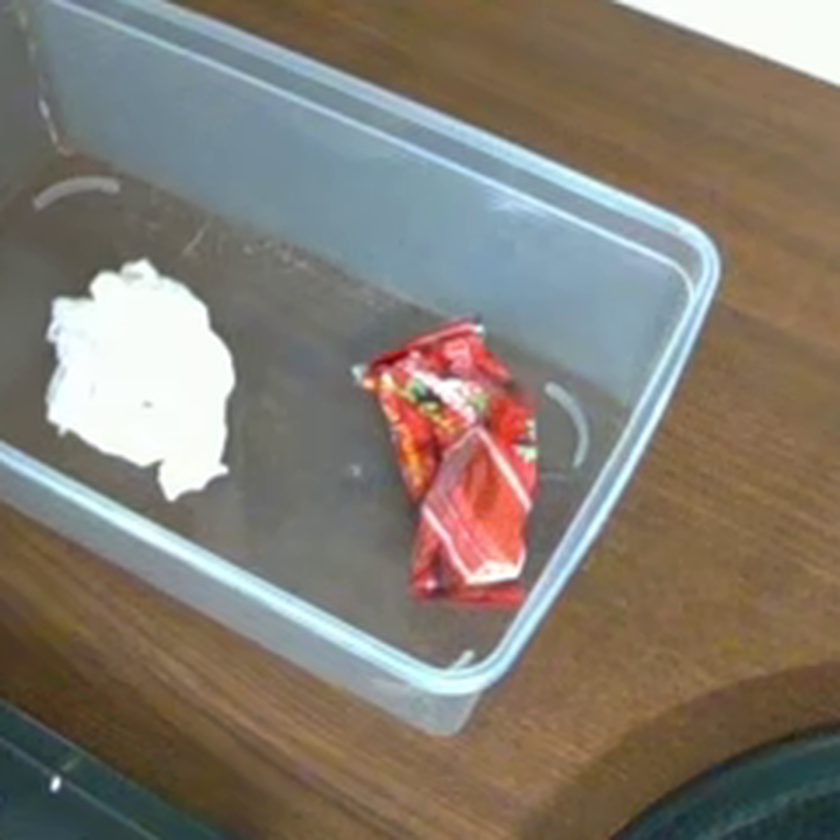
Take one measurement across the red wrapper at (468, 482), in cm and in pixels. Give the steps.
Real span ≈ 10.9 cm
Edge pixels: (432, 335), (498, 603)
Apparent span = √((498 - 432)² + (603 - 335)²) = 276 px
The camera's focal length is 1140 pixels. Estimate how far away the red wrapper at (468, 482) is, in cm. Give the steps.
Depth = focal length · real span / apparent span = 1140 · 10.9 / 276 = 45.0 cm
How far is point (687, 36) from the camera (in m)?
0.56
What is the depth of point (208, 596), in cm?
38.6
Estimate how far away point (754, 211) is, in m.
0.51
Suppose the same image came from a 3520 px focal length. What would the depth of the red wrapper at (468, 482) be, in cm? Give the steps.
Depth = focal length · real span / apparent span = 3520 · 10.9 / 276 = 139.0 cm
